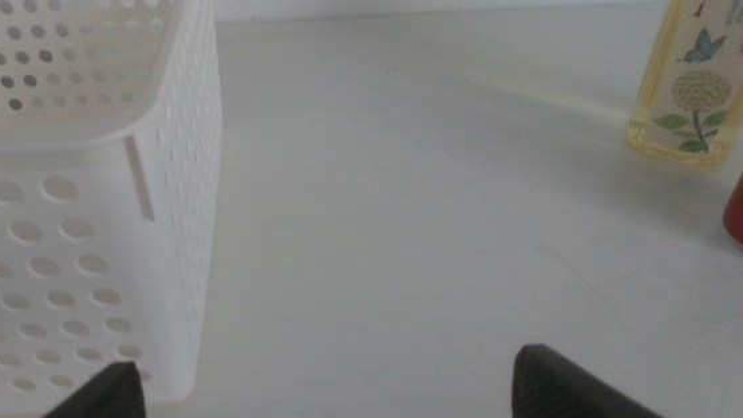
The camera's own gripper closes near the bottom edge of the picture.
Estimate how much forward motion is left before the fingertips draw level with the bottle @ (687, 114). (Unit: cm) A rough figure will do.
26 centimetres

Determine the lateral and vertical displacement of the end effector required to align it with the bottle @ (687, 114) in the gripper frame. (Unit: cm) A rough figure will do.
21 centimetres to the right, 1 centimetre up

